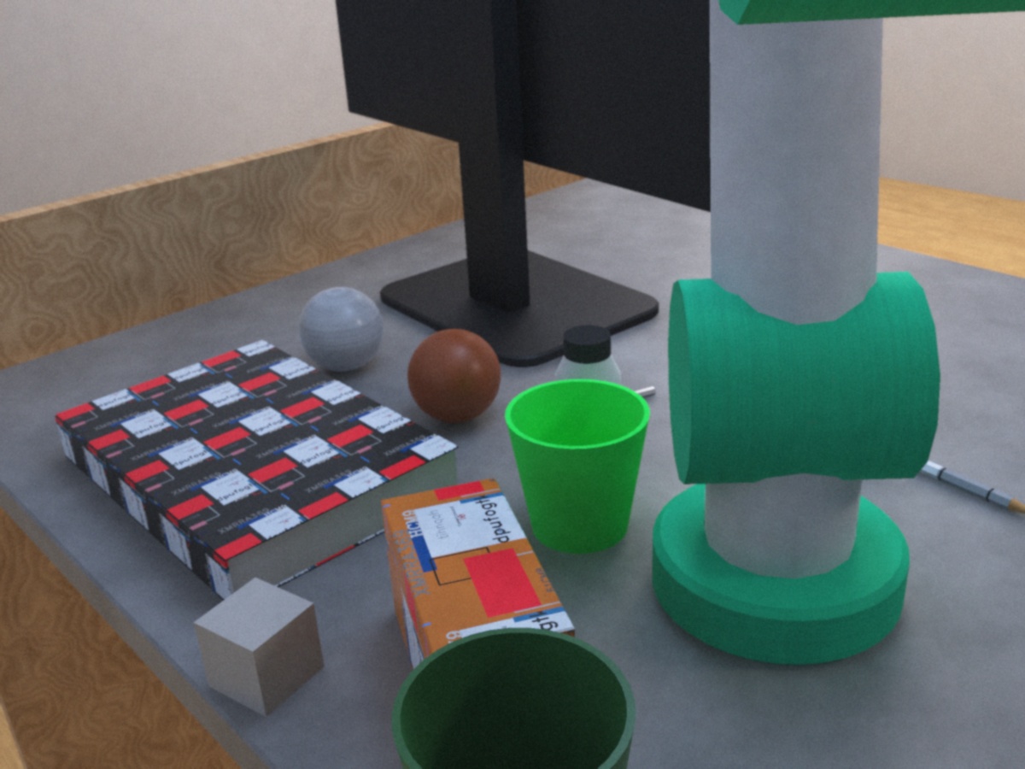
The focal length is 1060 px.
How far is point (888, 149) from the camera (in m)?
3.984
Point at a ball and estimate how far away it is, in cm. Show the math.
Pixel: (341, 329)
Opposite edges: (298, 329), (383, 329)
Apparent span = 383 − 298 = 85 px
Physical span ≈ 6.5 cm
Distance from the camera = focal length × physical span / apparent span = 1060 × 6.5 / 85 = 81.1 cm
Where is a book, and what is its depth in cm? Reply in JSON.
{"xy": [253, 463], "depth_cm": 65.6}
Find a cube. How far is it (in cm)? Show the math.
Pixel: (260, 645)
Opposite edges: (210, 686), (308, 601)
Apparent span = √((308 − 210)² + (686 − 601)²) = 130 px
Physical span ≈ 6.6 cm
Distance from the camera = focal length × physical span / apparent span = 1060 × 6.6 / 130 = 53.8 cm
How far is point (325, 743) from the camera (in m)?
0.492
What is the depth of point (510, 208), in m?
0.870
